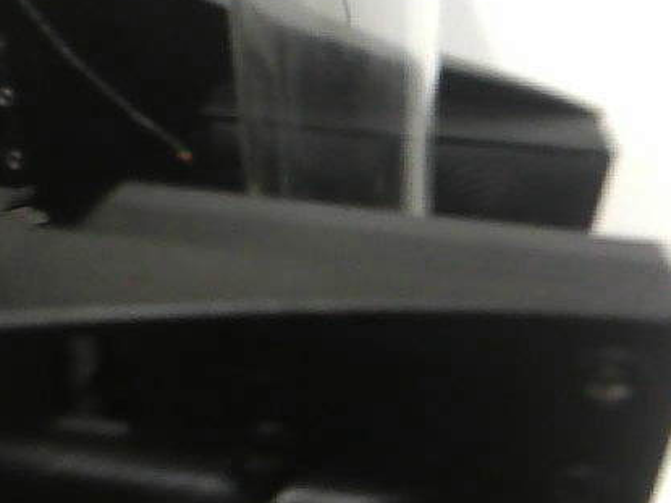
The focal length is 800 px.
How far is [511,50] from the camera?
0.783 m

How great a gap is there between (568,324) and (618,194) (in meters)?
0.704

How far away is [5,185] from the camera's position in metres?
0.157

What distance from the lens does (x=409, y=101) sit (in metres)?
0.084

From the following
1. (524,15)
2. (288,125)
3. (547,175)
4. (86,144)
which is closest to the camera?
(288,125)

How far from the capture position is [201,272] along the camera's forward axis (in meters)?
0.056

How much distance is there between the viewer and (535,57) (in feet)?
2.508

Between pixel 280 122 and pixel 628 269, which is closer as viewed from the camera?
pixel 628 269

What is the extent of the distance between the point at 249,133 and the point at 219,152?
3.3 centimetres

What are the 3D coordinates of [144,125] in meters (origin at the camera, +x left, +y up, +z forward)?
(0.032, 0.021, 0.138)

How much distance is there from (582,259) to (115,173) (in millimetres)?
103

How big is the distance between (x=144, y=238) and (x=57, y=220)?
0.322ft

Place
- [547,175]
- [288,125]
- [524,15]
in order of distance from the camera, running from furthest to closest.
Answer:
[524,15]
[547,175]
[288,125]

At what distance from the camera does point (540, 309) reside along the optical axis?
53mm

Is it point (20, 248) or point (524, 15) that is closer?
point (20, 248)

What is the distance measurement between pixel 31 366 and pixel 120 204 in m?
0.016

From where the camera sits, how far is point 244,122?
9.1 cm

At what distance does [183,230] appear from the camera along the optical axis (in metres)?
0.061

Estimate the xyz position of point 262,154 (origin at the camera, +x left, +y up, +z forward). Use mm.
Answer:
(8, 11, 89)

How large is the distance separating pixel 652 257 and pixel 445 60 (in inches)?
3.09

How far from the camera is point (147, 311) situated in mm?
53

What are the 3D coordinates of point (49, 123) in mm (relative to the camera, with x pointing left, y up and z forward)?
(49, 22, 140)

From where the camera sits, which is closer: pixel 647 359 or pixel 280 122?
pixel 647 359
